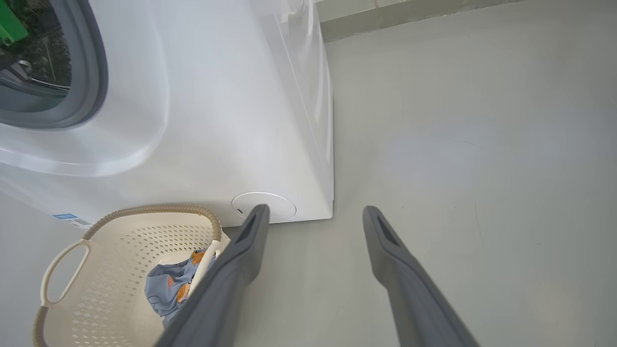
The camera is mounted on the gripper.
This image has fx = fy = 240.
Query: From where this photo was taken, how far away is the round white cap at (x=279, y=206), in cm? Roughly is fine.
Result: The range from the camera to the round white cap at (x=279, y=206) is 39 centimetres.
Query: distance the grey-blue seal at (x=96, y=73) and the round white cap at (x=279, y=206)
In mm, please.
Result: The grey-blue seal at (x=96, y=73) and the round white cap at (x=279, y=206) are 283 millimetres apart.
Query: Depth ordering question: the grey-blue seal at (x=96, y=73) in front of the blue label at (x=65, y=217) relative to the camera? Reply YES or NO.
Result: YES.
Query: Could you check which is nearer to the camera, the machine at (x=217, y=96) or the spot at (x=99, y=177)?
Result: Weighing the machine at (x=217, y=96) against the spot at (x=99, y=177) for camera distance, the nearer is the machine at (x=217, y=96).
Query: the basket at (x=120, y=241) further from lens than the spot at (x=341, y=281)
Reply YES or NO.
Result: YES.
